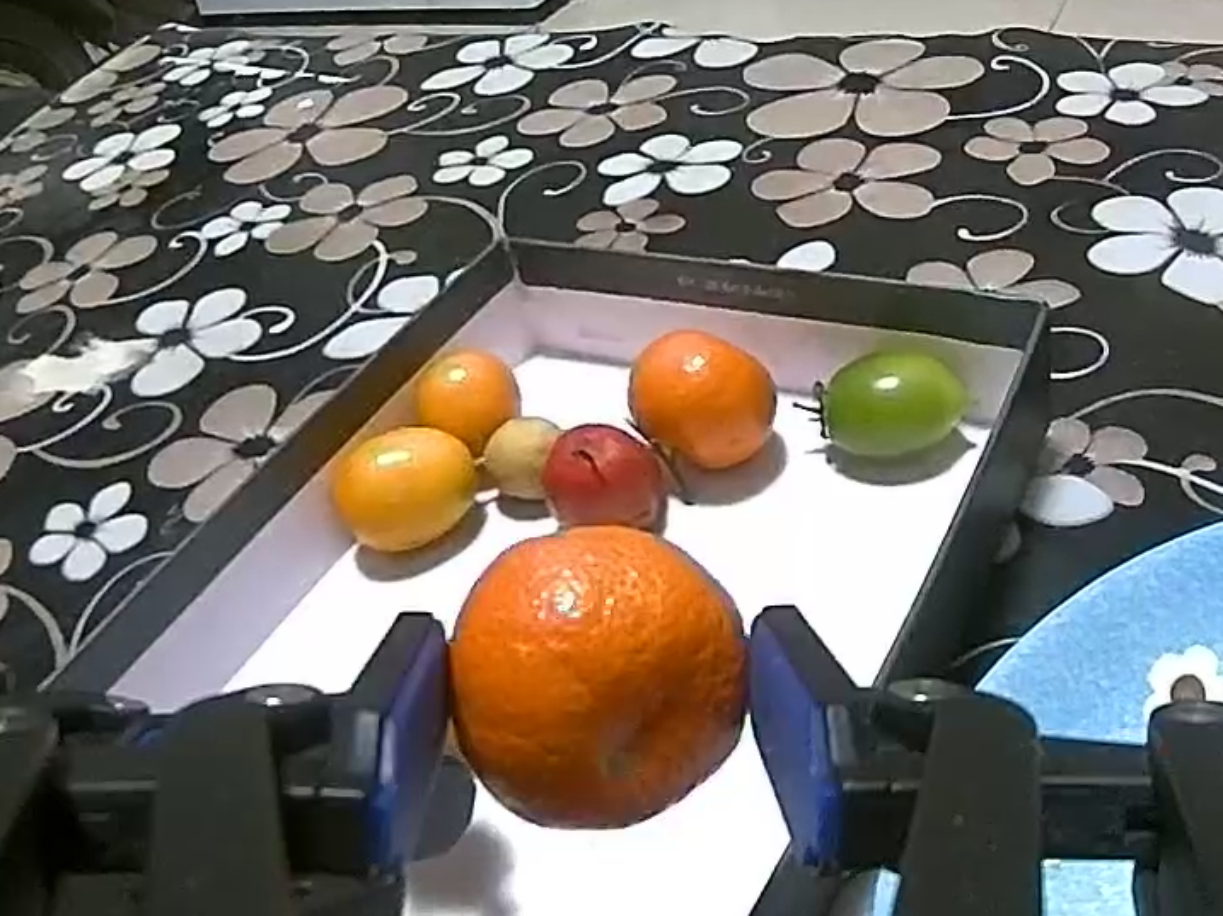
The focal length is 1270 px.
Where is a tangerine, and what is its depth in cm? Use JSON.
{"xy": [592, 655], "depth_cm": 13.4}
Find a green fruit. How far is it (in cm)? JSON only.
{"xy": [887, 401], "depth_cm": 32.0}
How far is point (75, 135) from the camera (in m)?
0.699
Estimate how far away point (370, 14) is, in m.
2.155
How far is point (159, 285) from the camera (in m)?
0.518
